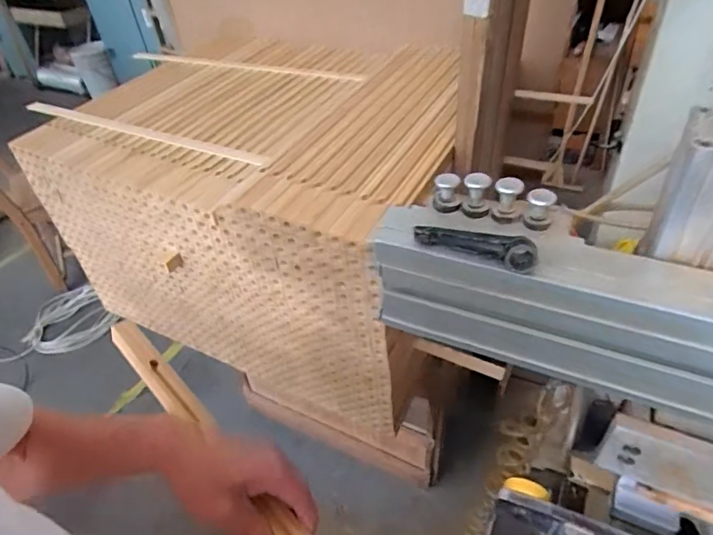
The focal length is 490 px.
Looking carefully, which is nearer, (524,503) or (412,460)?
(524,503)

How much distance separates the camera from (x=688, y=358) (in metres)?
0.330

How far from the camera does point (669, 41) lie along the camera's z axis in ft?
1.800

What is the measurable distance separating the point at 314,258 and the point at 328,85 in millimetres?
609

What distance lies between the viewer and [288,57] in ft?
4.144

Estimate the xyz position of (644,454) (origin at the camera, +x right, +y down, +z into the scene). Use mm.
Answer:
(242, 158, 415)

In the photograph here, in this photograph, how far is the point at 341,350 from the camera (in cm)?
80.0

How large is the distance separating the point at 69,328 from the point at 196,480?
7.481ft

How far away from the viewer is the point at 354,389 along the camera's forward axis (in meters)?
0.877

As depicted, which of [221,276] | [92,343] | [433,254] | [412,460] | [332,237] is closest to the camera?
[433,254]

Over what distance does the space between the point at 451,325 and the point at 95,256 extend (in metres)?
0.973

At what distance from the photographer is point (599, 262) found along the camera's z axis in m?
0.352

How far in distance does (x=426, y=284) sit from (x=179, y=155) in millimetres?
657

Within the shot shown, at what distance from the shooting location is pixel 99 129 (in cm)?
98.9

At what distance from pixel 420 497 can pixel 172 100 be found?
1338 mm

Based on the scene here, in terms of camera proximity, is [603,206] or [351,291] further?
[351,291]

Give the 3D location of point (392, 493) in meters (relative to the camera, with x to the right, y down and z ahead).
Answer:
(0.109, 0.685, 1.497)

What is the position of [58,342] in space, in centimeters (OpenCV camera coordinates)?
(-134.9, 34.0, 223.1)

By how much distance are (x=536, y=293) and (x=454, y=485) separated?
1346 millimetres

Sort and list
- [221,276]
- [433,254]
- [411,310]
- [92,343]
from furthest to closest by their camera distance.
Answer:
[92,343], [221,276], [411,310], [433,254]

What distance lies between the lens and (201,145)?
0.885 meters

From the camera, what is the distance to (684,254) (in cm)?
34.5
